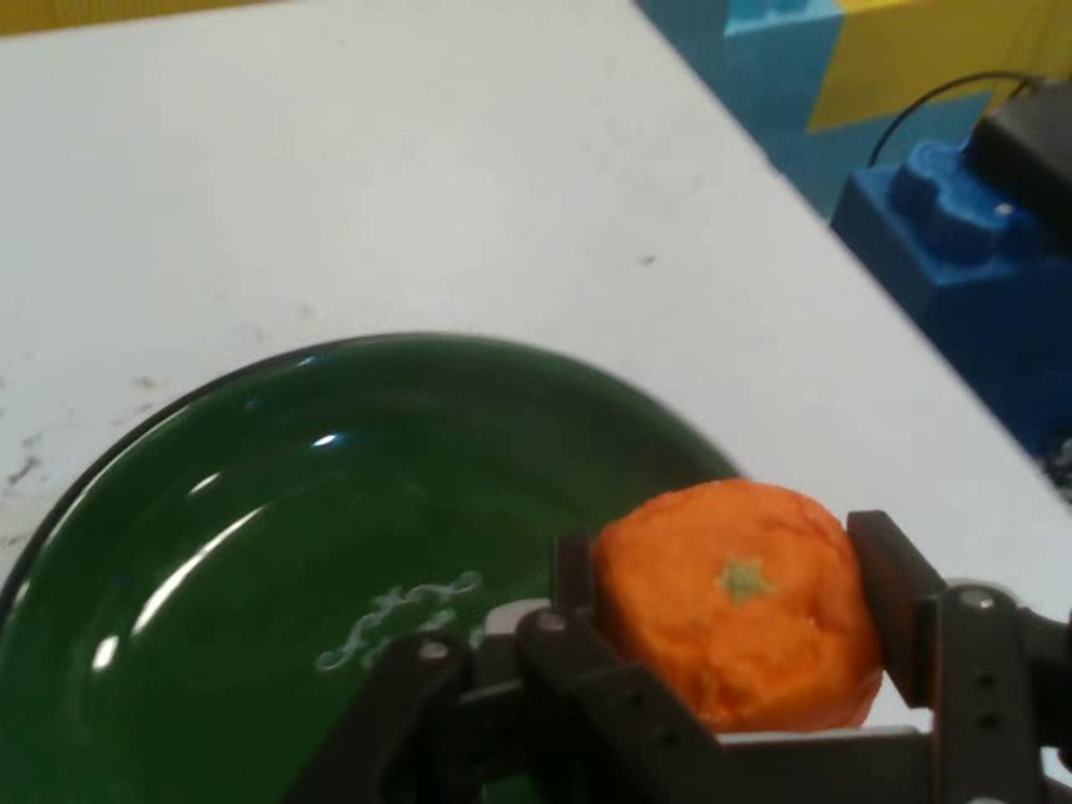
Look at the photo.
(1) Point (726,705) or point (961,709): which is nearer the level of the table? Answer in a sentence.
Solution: Point (726,705) is lower.
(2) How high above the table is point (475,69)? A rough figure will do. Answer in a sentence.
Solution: Its height is 0 centimeters.
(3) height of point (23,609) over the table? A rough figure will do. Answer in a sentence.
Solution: Its height is 3 centimeters.
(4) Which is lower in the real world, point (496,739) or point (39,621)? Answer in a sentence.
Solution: It's point (39,621).
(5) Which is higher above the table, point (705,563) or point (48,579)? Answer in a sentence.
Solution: It's point (705,563).
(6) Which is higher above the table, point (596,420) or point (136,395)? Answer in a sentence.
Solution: Point (596,420) is higher.
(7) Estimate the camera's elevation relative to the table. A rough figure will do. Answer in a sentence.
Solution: It's 28 centimeters up.
